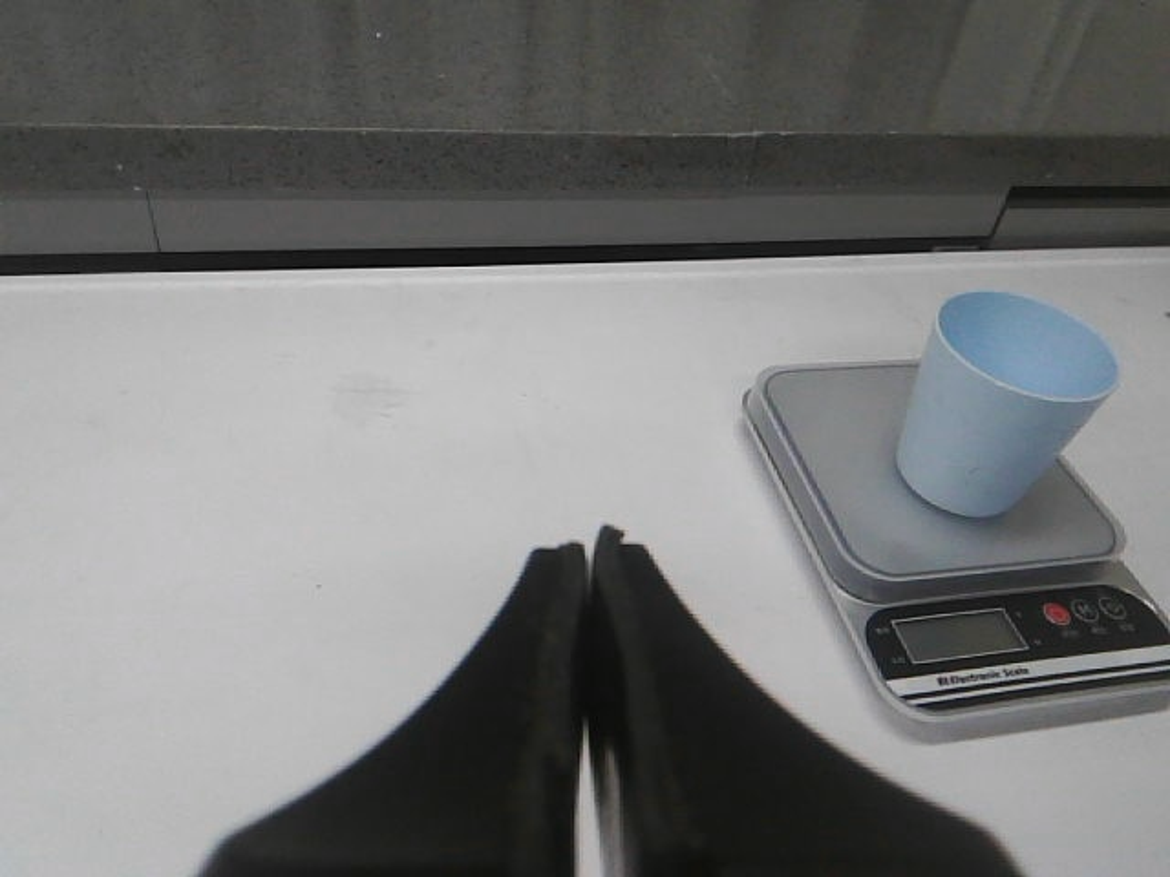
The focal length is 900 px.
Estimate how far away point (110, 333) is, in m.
0.497
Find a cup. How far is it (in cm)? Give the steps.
Pixel: (984, 433)
Edges: (947, 509), (1048, 306)
Size in pixels = √((1048 − 947)² + (509 − 306)²) = 227 px
True size ≈ 10.0 cm
Distance from the camera = focal length × true size ÷ size in pixels = 900 × 10.0 ÷ 227 = 39.6 cm
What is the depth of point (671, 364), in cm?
52.9
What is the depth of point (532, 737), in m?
0.069
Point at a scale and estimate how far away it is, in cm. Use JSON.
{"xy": [1010, 620], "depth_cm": 39.3}
